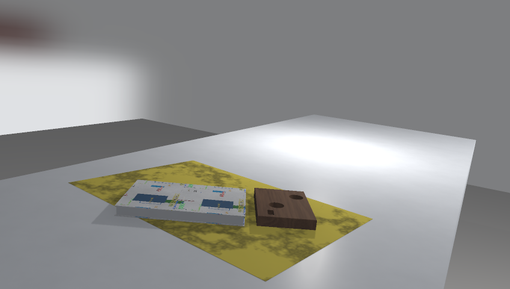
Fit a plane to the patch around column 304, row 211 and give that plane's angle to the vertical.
90 deg

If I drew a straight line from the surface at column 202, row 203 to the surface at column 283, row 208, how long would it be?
5 in

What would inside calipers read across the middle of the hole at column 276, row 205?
1 in

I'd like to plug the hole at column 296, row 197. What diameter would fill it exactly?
1 in

